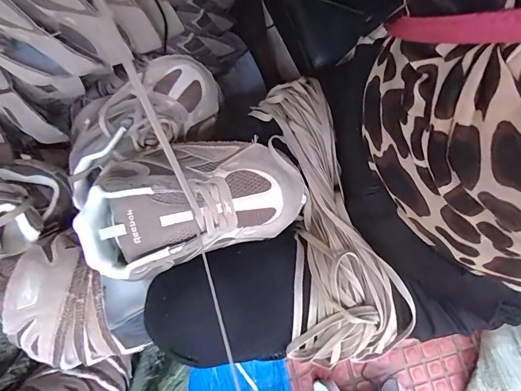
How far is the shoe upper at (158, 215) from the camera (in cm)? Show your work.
Endpoints: (79, 240), (296, 167)
Real size: about 24.1 cm
Apparent size = sqrt((296 - 79)^2 + (240 - 167)^2) = 229 px
Focal length: about 350 px
Distance = focal length * real size / apparent size = 350 * 24.1 / 229 = 36.8 cm
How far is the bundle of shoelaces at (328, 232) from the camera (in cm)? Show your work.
Endpoints: (313, 78), (355, 361)
Real size: about 30.6 cm
Apparent size = sqrt((355 - 313)^2 + (361 - 78)^2) = 286 px
Distance = focal length * real size / apparent size = 350 * 30.6 / 286 = 37.4 cm
